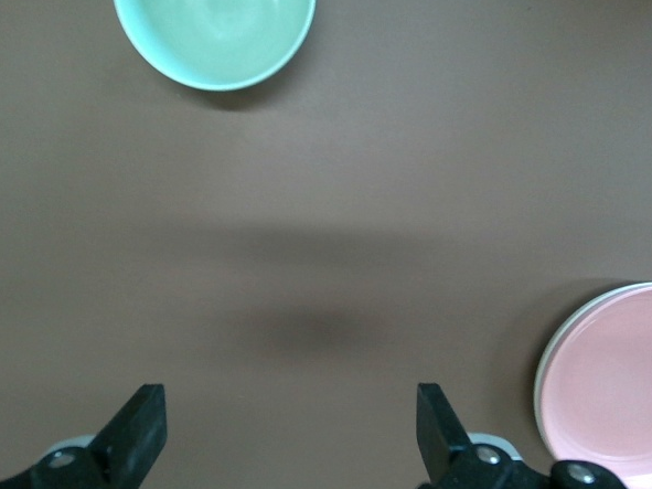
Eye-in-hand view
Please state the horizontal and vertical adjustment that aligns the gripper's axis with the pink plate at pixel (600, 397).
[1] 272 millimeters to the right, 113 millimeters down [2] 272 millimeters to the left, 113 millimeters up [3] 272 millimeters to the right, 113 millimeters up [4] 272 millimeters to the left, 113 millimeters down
[1] 272 millimeters to the right, 113 millimeters down

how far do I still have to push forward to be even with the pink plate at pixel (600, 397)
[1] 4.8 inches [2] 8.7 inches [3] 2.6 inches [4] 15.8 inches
[2] 8.7 inches

